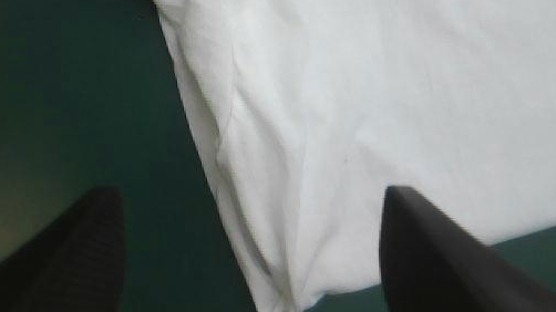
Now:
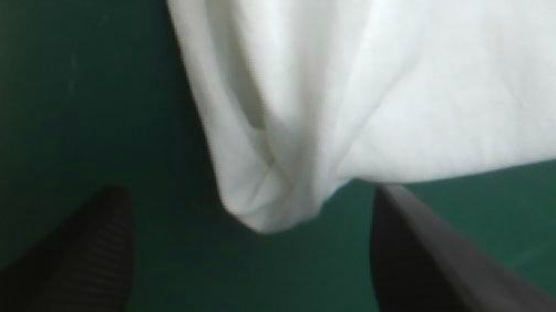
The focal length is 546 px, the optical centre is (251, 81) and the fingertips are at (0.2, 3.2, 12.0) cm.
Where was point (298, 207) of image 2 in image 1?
[292, 310]
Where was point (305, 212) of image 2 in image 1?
out of view
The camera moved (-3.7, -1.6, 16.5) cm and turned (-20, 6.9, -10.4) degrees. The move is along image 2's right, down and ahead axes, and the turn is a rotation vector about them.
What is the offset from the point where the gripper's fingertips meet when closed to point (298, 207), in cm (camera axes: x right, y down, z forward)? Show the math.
Match in image 1: (292, 310)
Lens distortion: small
With the camera's turn undone = (292, 310) rotated by (20, -6.9, 10.4) degrees = (203, 106)
Parallax in y = 106 − 207 = -101 px
Pixels from centre = 106 − 81 = 25 px
Depth = (focal length × move down − pixels from centre × move ahead) / parallax = (546 × (-1.6) − 25 × 16.5) / (-101) = (-873.6 − 412.5) / (-101) = -1286.1 / (-101) = 12.7 cm
Right of the camera = (x − centre x) × depth / focal length = (298 − 251) × 12.7 / 546 = 1.1 cm
Down from the camera = (y − centre y) × depth / focal length = (207 − 81) × 12.7 / 546 = 2.9 cm
From the fingertips = (right, down, depth) − fingertips = (1.1, 2.9, 12.7) − (0.2, 3.2, 12.0) = (0.9, -0.3, 0.7) cm
If I closed now, would that point be between the fingertips? maybe
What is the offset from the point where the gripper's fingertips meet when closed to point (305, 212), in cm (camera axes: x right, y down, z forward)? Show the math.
Match in image 1: out of view, so can't triangulate
Estimated depth ≈ 12.6 cm
Right of the camera = (x − centre x) × depth / focal length = (305 − 251) × 12.6 / 546 = 1.2 cm
Down from the camera = (y − centre y) × depth / focal length = (212 − 81) × 12.6 / 546 = 3.0 cm
From the fingertips = (right, down, depth) − fingertips = (1.2, 3.0, 12.6) − (0.2, 3.2, 12.0) = (1.0, -0.2, 0.6) cm
If I closed now, would that point be between the fingertips? maybe
